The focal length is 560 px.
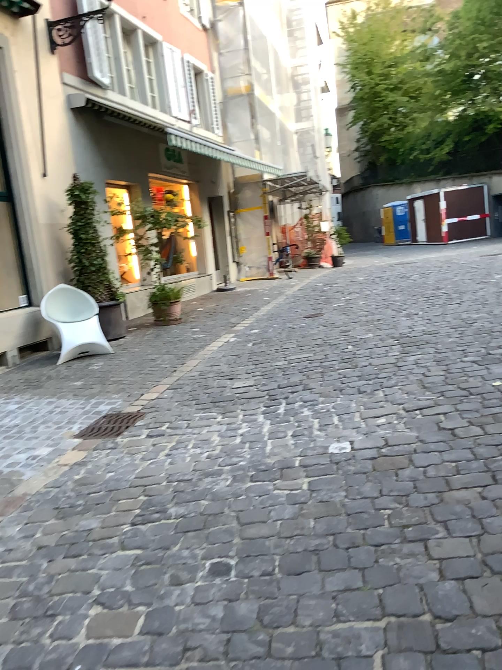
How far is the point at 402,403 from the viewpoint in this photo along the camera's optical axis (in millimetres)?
3668

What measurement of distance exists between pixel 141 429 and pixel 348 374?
1.72 metres

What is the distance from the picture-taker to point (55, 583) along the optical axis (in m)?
2.34

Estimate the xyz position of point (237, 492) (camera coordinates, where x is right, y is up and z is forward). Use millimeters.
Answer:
(-61, -839, 2836)

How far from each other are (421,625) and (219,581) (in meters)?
0.78

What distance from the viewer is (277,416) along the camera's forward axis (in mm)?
3930

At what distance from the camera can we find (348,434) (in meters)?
3.34

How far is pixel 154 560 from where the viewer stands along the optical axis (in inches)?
93.1

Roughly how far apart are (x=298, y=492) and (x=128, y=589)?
0.92 metres

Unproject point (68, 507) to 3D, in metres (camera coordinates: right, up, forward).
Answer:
(-0.99, -0.98, 3.03)

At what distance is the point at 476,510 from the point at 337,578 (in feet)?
2.21

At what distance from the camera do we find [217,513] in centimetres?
266

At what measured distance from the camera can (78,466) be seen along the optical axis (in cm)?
358

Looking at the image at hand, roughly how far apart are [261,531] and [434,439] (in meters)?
1.14

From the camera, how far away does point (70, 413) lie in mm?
4613

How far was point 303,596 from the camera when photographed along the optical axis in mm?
1975

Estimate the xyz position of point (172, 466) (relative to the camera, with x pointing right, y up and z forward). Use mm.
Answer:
(-465, -830, 3338)
